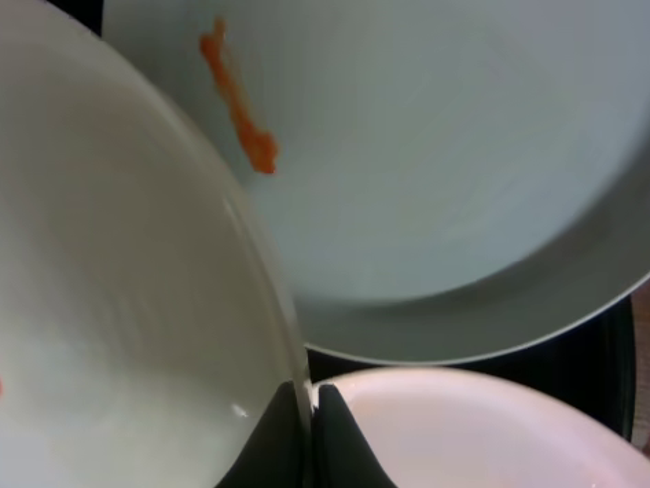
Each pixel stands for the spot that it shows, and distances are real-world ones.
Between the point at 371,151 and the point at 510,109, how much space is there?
0.047m

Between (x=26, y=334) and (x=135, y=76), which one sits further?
(x=135, y=76)

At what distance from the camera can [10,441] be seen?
5.87 inches

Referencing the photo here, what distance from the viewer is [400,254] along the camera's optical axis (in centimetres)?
16.3

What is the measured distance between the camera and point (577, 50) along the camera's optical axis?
14.3 centimetres

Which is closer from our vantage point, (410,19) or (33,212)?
(33,212)

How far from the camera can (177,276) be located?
0.122 meters

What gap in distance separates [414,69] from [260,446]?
0.429ft

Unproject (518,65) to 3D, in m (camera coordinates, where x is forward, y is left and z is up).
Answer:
(0.147, -0.063, 0.058)

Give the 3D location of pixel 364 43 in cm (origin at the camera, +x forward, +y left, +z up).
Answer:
(15.3, -1.4, 6.9)

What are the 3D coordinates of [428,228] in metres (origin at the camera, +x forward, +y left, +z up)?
(0.160, -0.036, 0.005)

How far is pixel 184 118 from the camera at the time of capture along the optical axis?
162 mm

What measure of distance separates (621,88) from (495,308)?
0.079m

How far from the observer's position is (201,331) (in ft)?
0.401

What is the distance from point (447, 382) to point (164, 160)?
0.371ft

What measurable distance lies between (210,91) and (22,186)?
0.070m

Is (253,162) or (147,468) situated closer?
(147,468)

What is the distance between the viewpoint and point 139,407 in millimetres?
134

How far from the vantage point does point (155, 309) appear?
4.93 inches

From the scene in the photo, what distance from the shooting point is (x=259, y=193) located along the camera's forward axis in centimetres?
16.5

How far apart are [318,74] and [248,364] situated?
0.334 feet
